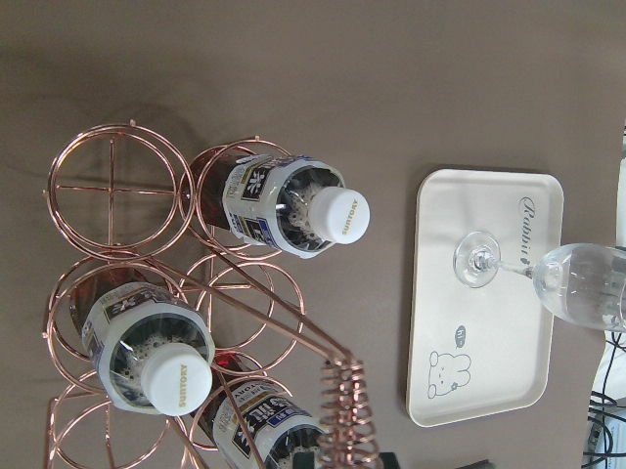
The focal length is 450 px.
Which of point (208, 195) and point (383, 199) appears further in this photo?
point (383, 199)

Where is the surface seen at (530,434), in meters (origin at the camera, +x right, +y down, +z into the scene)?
(0.301, 0.274, 0.629)

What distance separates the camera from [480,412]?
1.920ft

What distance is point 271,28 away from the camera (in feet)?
1.418

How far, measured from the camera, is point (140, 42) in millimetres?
391

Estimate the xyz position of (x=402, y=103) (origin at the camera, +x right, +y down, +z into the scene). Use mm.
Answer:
(97, -146, 495)

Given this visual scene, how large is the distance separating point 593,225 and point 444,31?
1.129 feet

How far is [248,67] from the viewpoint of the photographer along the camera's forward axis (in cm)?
42.8

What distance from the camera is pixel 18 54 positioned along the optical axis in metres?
0.359

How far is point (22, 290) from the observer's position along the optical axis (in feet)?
1.240

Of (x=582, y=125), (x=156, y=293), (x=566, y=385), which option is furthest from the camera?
(x=566, y=385)

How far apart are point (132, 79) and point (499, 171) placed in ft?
1.376

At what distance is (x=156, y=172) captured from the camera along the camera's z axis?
0.408 meters

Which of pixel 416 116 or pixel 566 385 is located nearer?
pixel 416 116

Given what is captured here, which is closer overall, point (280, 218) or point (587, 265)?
point (280, 218)

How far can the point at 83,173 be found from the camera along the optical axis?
0.386 m

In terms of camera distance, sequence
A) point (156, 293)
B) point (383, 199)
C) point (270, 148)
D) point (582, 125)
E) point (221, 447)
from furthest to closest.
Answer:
point (582, 125) > point (383, 199) > point (270, 148) > point (221, 447) > point (156, 293)

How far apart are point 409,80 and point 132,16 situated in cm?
28.1

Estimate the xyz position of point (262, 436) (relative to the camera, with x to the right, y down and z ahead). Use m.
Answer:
(-0.033, 0.130, 0.296)

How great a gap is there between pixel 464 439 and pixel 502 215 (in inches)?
11.42

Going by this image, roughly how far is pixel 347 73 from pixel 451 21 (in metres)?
0.145

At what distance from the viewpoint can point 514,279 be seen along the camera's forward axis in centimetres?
58.2

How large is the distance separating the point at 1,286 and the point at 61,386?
0.100 meters
